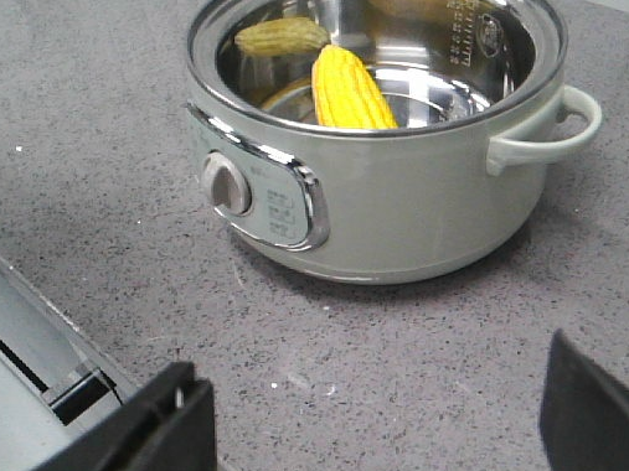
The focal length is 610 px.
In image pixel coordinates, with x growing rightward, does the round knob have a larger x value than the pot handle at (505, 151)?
no
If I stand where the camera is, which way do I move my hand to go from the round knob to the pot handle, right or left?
right
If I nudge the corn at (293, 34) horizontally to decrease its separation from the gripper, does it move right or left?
right
